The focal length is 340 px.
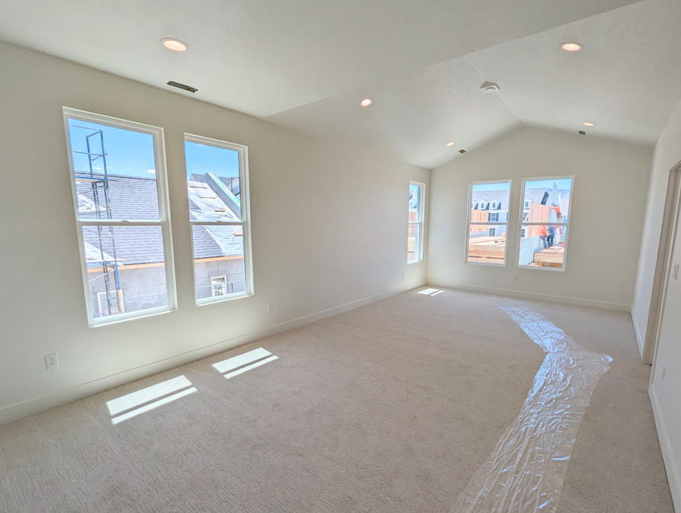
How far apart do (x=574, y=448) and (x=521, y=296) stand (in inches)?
174

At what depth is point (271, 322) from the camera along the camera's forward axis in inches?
164

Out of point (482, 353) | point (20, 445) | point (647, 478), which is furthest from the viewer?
point (482, 353)

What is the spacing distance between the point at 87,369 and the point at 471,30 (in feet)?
12.0

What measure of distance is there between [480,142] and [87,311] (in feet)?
19.9

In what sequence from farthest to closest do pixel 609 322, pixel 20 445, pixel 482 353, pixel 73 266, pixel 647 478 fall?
pixel 609 322
pixel 482 353
pixel 73 266
pixel 20 445
pixel 647 478

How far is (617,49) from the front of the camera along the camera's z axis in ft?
7.92

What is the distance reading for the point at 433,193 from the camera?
22.6 feet

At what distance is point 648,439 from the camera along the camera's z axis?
6.71 ft

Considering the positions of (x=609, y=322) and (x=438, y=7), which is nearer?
(x=438, y=7)

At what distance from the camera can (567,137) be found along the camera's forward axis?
534 centimetres

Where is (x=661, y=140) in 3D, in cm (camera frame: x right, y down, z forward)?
(387, -140, 390)

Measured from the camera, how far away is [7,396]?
2.45m

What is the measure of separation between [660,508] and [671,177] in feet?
9.17

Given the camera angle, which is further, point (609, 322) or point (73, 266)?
point (609, 322)

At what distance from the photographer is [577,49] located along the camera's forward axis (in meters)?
2.59

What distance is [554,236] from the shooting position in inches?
222

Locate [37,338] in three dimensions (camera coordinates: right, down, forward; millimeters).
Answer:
(-2188, 599, 2548)

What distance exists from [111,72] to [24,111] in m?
0.66

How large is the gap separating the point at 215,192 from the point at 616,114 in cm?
451

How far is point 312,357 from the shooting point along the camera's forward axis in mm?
3476

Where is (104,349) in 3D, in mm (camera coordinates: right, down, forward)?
(-1930, 774, 2859)
